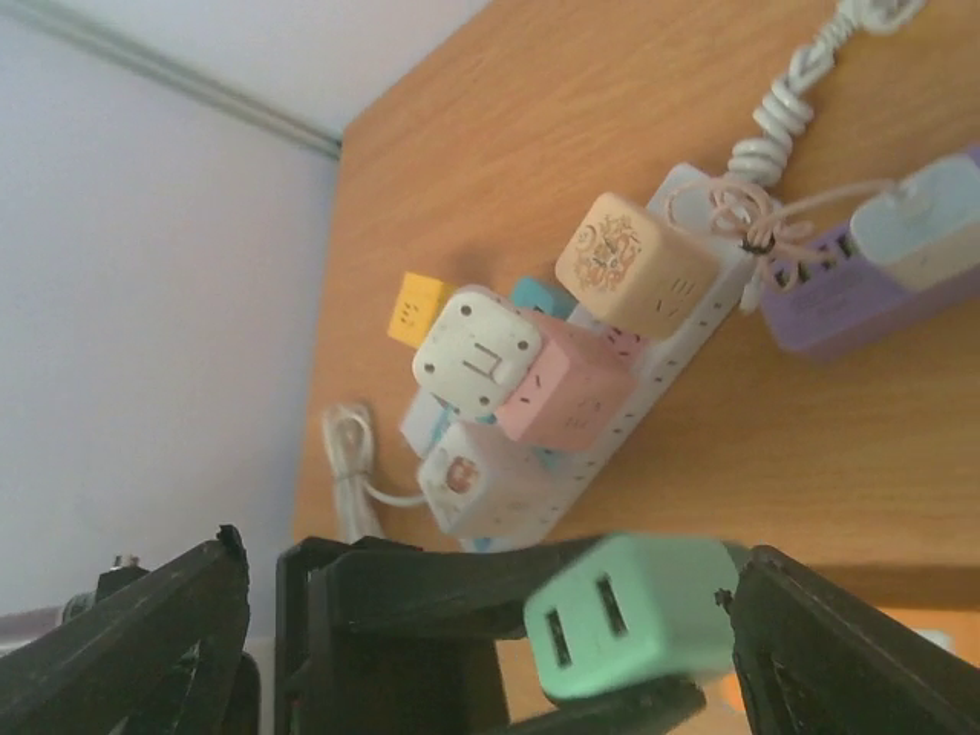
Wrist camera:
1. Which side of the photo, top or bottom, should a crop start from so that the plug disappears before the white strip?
bottom
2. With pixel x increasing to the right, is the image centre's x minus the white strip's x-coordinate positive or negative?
negative
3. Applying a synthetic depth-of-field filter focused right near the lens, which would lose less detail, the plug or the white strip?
the plug
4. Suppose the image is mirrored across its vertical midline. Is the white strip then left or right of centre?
left
